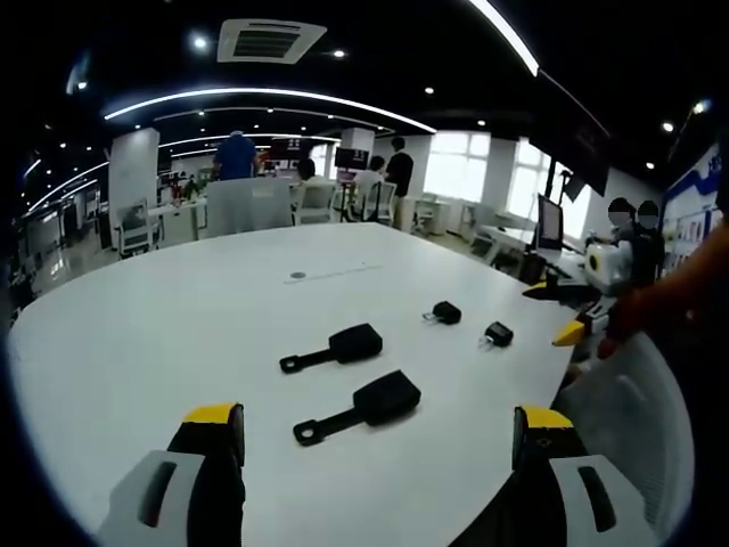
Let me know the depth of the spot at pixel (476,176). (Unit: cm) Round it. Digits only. 411
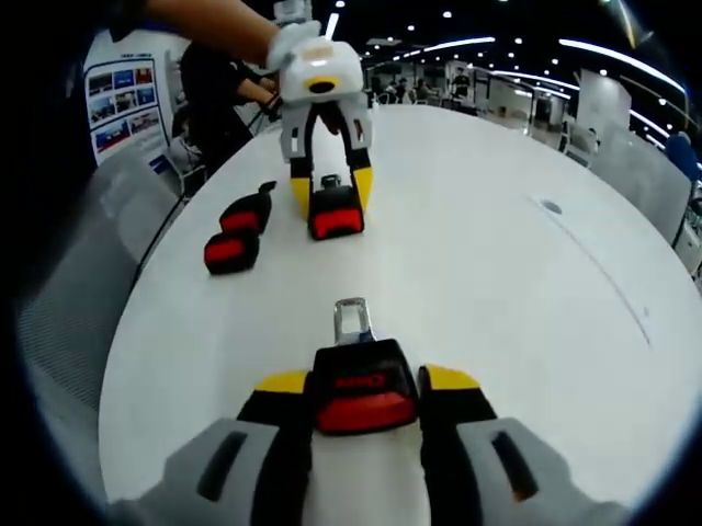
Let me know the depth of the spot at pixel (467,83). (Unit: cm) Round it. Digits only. 384
